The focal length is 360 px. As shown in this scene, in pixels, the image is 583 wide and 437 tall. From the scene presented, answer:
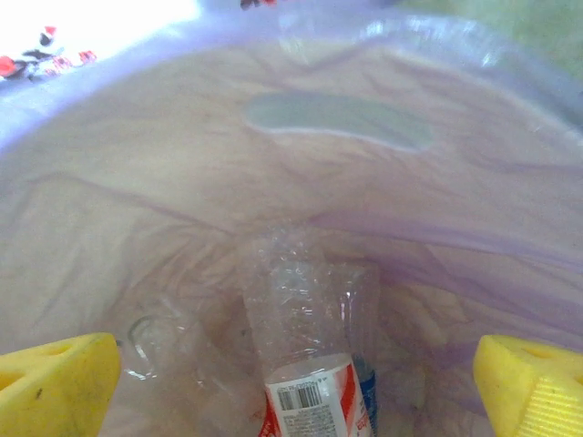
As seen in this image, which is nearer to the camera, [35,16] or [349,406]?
[349,406]

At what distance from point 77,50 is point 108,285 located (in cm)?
39.9

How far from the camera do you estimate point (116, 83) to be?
0.451 feet

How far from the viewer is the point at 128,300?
0.211 metres

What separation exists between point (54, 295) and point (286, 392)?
0.483ft

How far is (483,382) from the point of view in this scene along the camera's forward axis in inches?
3.54

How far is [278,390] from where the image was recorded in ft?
0.763

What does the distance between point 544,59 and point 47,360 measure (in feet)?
1.975

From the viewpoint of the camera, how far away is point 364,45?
5.00 inches

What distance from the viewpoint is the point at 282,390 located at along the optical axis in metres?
0.231

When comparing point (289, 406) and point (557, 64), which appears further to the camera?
point (557, 64)

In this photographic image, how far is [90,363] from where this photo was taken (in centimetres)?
8.3

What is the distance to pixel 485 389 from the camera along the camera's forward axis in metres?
0.089

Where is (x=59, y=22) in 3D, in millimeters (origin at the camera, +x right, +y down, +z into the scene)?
(-271, -229, 414)

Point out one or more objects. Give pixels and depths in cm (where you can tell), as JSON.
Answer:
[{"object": "red label", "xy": [308, 391], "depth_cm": 22.6}, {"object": "pink liner", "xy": [137, 228]}]

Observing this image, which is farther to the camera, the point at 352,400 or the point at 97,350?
the point at 352,400

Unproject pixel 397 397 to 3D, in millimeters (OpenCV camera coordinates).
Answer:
(100, 169, 334)

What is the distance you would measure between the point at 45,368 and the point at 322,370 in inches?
7.46
